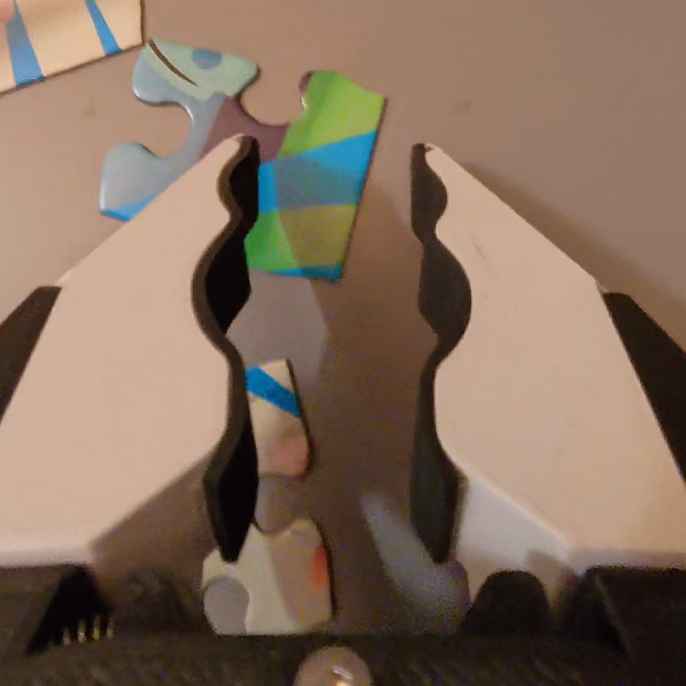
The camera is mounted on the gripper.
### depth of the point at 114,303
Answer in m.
Approximately 0.093 meters.

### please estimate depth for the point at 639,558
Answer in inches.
2.7 inches, roughly.

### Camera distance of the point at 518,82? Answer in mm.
Looks like 160 millimeters.

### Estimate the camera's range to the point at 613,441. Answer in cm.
The point at 613,441 sits about 7.7 centimeters away.

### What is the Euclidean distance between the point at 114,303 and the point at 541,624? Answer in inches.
2.5 inches

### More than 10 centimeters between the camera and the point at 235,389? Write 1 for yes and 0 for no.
0

